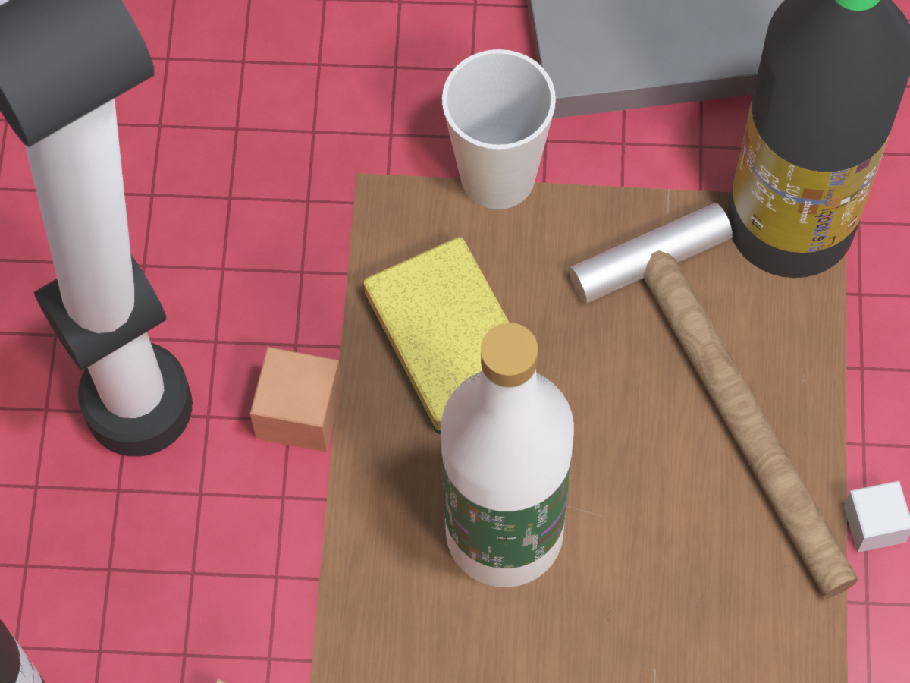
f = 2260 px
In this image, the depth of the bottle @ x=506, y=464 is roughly 1.26 m.
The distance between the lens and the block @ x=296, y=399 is 1.45 m.
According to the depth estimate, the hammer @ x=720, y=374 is 1.48 m from the camera.
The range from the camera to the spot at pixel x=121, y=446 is 1.47 m.
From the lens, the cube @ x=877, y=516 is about 1.43 m away.
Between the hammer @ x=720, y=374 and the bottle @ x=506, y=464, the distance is 0.26 m.
